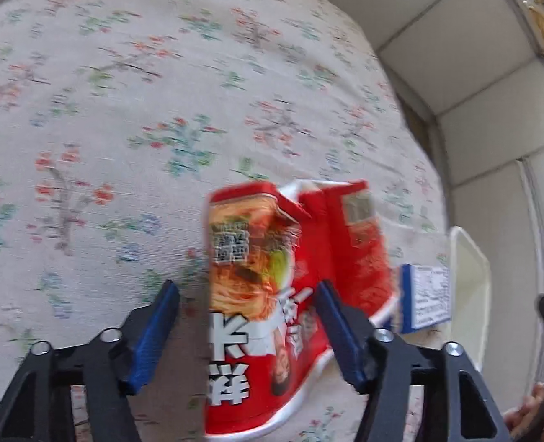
Estimate the distance between the camera and pixel <349, 14>. Answer in millimeters.
Answer:
646mm
the depth at pixel <37, 120>? Answer in millimeters.
Answer:
95mm
Along the viewing direction, how far away is pixel <425, 66>? Answer in millimeters.
Answer:
718mm
For this image, is pixel <416, 96> less than 430mm away from the camera? Yes or no?
Answer:
no
Camera-to-pixel <160, 331> range? Answer in millimeters.
Answer:
83mm
How much distance separates the camera from pixel <236, 439>? Answer in millimeters.
Answer:
69mm
Can you tell how far pixel <183, 265> is from the camera? Answer in millimeters.
Answer:
123mm
Between pixel <349, 14> and pixel <160, 331>, what's the distance? Answer in millimeters.
Answer:
987mm
